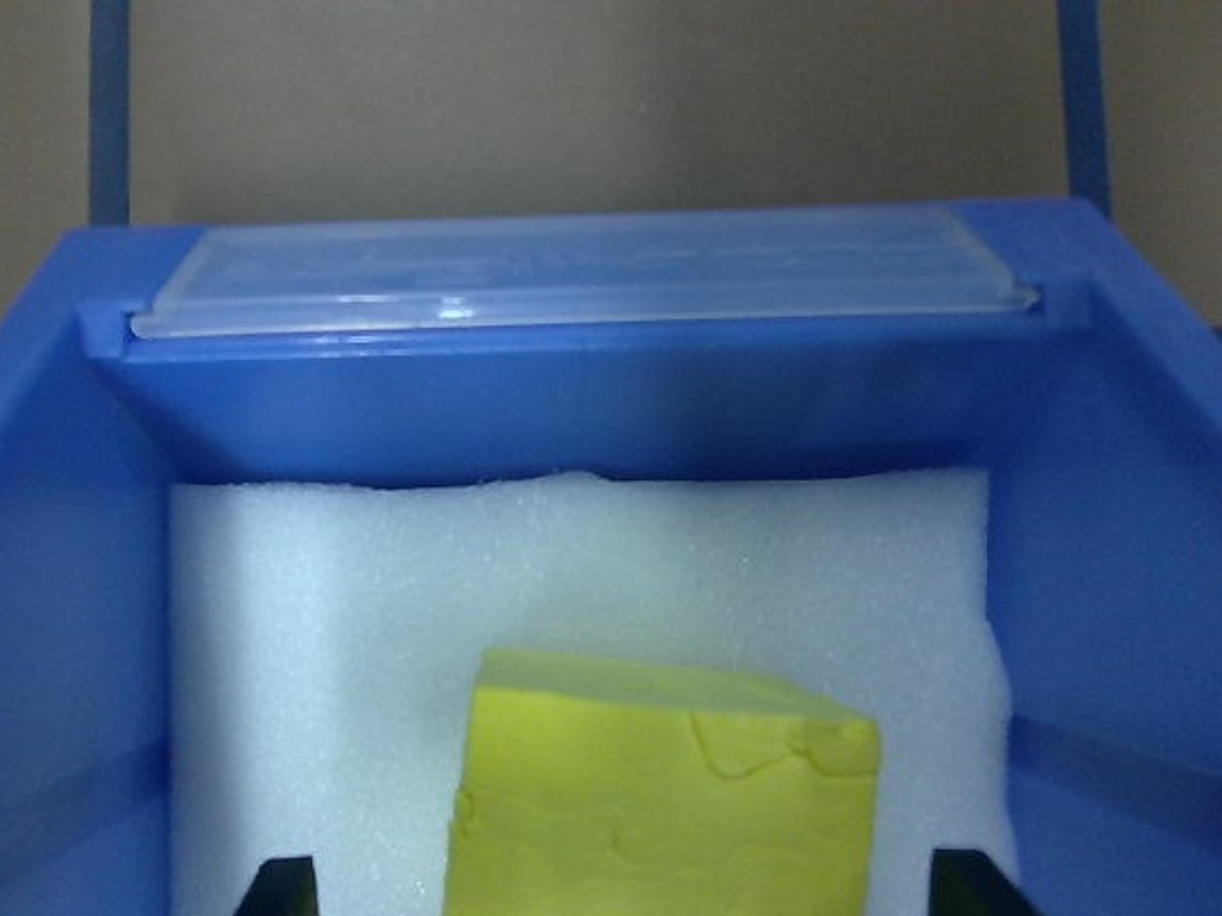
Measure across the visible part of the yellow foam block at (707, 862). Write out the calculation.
Physical span ≈ 6.0 cm
Edge pixels: (450, 839), (864, 877)
Span in the image = √((864 - 450)² + (877 - 839)²) = 416 px
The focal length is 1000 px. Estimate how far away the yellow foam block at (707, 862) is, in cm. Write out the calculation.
Depth = focal length × physical span / span in the image = 1000 × 6.0 / 416 = 14.4 cm
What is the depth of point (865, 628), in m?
0.206
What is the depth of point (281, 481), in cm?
21.0
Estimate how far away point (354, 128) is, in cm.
24.5
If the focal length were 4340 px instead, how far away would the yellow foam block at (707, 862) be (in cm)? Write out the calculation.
Depth = focal length × physical span / span in the image = 4340 × 6.0 / 416 = 62.6 cm
